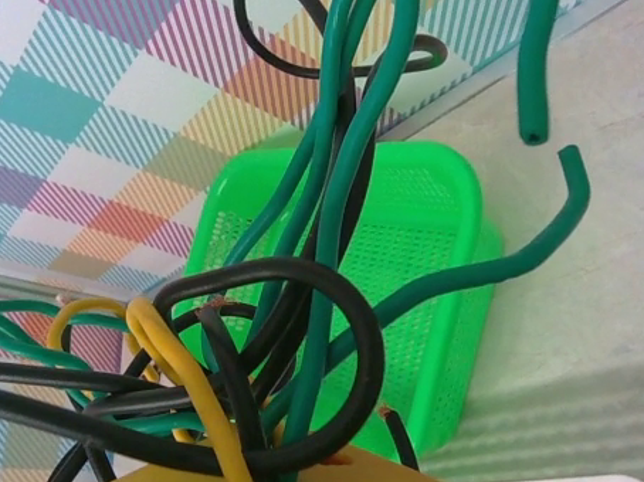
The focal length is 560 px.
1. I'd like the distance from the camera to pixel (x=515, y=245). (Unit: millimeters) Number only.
461
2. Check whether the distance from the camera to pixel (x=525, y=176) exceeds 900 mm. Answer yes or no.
no
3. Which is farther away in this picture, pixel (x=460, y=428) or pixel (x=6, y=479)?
pixel (x=6, y=479)
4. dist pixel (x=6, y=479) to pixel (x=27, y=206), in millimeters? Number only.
441
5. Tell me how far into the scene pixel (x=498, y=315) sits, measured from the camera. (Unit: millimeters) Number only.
455
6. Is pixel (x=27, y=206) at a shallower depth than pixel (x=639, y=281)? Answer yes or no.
no
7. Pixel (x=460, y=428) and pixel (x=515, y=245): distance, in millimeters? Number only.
152
